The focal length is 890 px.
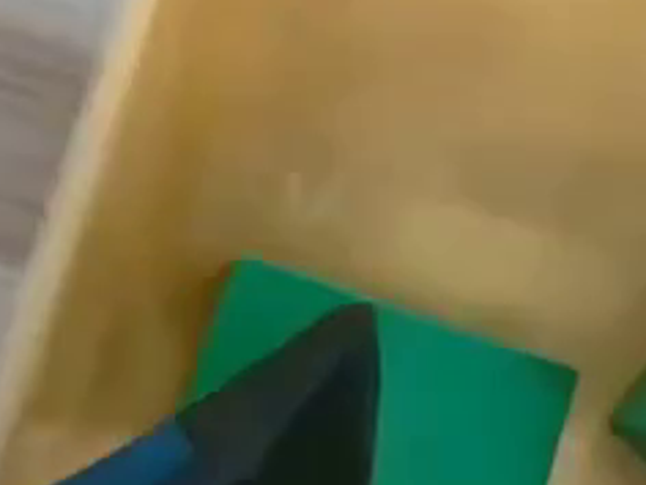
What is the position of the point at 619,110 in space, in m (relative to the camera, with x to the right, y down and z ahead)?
(0.053, -0.023, 0.151)

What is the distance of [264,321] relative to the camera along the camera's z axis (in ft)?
0.43

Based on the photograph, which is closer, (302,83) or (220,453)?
(220,453)

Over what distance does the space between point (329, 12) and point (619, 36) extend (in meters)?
0.05

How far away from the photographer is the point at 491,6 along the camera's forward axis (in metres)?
0.15

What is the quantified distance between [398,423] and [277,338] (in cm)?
2.1

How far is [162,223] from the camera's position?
0.461 ft

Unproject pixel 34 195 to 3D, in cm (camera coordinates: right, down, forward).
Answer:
(-4.1, -0.7, 14.0)

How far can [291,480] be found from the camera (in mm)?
78

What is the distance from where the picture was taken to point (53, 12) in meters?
0.14

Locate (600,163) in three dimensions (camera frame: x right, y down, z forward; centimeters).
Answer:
(4.9, -1.4, 15.0)

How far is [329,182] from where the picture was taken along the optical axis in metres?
0.14

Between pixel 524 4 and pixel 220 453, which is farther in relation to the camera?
pixel 524 4

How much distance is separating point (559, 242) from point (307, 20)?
0.183 ft

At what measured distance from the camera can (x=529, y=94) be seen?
5.87 inches

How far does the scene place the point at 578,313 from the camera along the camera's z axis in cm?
14.8

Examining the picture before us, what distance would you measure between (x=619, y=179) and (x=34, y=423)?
9.9 cm

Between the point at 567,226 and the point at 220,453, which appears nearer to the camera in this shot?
the point at 220,453

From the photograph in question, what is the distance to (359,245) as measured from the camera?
0.14 meters

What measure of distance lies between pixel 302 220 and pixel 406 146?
0.02 m

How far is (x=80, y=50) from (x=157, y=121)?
0.052 feet
